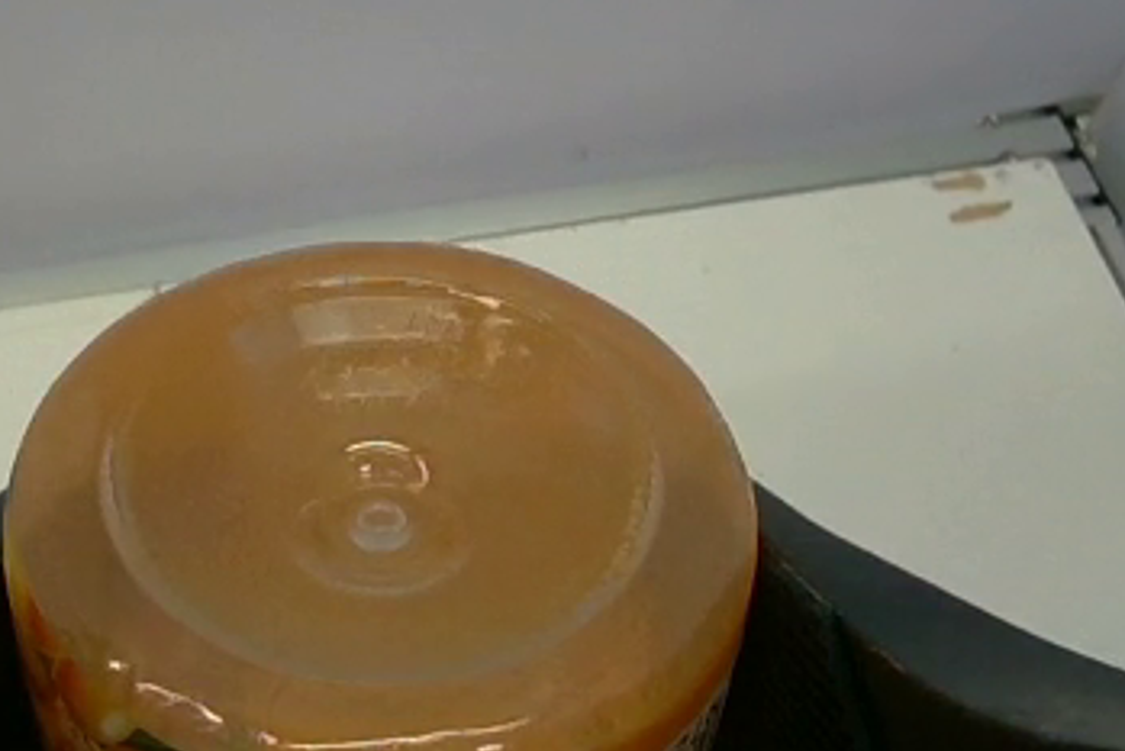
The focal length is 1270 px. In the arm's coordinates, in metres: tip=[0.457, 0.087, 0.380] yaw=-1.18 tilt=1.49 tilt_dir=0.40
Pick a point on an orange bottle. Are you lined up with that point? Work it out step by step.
Orange bottle: at (378, 526)
Going straight down, the gripper lands at: (384, 440)
Error right in the picture: about 0.003 m
Error up in the picture: about -0.028 m
Picture right, in the arm's axes = (cos(yaw), sin(yaw)) = (cos(-1.18), sin(-1.18)) = (0.381, -0.925)
Picture up, in the arm's axes = (-sin(yaw), cos(yaw)) = (0.925, 0.381)
Move = error right * picture right + error up * picture up = 0.003 * (0.381, -0.925) + (-0.028) * (0.925, 0.381) = (-0.025, -0.013) m
New position = tip + move = (0.457, 0.087) + (-0.025, -0.013) = (0.432, 0.074) m
Length of the move = sqrt((-0.025)^2 + (-0.013)^2) = 0.028 m
Lined up (within 0.02 m)? 0.028 >= 0.02, so no
